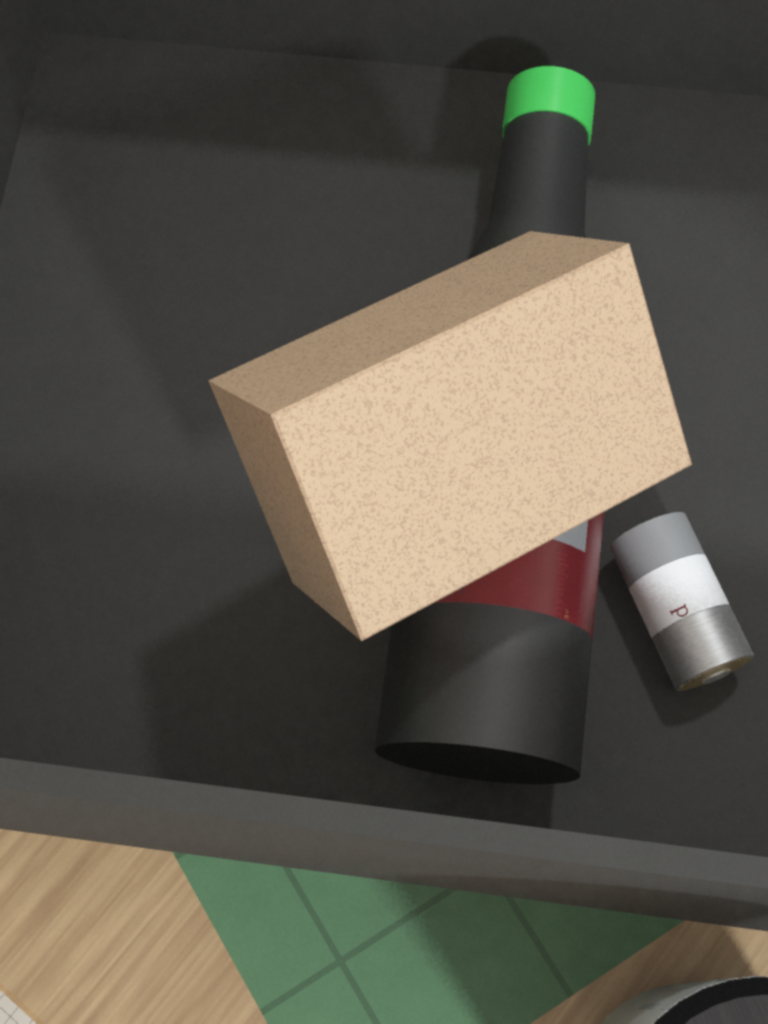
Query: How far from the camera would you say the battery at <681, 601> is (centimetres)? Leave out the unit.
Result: 43.2
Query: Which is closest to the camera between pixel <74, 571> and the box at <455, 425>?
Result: box at <455, 425>
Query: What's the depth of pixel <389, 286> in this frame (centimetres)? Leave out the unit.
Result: 49.9
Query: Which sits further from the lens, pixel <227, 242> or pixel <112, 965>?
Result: pixel <227, 242>
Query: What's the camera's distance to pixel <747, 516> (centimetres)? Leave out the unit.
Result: 46.7
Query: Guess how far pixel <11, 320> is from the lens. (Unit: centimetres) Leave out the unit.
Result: 50.0
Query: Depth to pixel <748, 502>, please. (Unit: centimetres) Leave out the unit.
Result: 46.8
